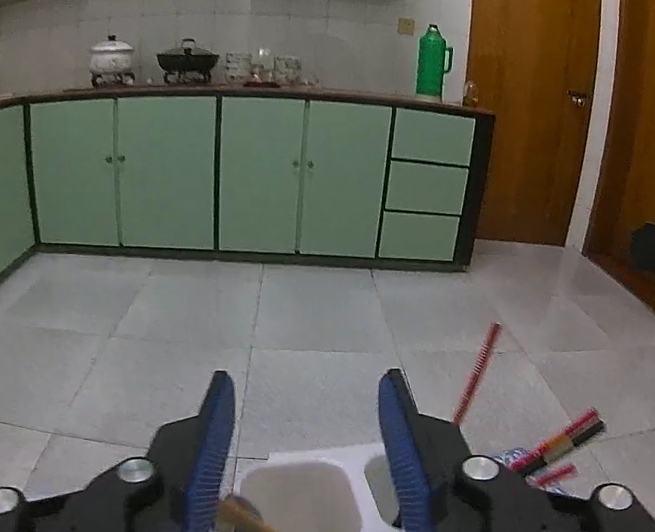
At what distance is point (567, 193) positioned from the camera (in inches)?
104.69

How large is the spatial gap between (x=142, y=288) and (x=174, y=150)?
608mm

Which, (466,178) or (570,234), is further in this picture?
(570,234)

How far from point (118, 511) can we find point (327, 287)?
1.887m

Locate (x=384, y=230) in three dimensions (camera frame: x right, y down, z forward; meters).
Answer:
(0.257, -0.158, 2.086)

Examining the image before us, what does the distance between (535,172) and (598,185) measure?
0.430m

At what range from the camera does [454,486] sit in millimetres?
81

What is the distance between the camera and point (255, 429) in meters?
1.148

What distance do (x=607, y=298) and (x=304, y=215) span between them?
1.596 metres

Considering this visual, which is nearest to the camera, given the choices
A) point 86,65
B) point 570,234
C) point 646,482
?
point 646,482

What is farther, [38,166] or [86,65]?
[86,65]

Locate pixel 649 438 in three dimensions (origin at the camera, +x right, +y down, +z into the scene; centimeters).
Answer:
(103.5, 55.0, 113.8)

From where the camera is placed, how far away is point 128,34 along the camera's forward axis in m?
2.093

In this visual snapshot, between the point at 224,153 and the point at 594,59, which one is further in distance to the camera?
the point at 594,59

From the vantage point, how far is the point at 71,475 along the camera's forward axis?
2.929ft

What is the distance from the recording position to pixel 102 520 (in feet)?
0.214

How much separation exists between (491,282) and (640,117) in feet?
4.803

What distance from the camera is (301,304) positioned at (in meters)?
1.794

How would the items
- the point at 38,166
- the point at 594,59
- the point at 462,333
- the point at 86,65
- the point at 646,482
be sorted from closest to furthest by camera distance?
the point at 646,482, the point at 462,333, the point at 38,166, the point at 86,65, the point at 594,59

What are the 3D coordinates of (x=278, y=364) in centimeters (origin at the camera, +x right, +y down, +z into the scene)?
(-15.3, 31.0, 142.7)

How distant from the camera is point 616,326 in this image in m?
1.813

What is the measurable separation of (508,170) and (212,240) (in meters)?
1.742

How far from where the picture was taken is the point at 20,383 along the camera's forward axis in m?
1.140
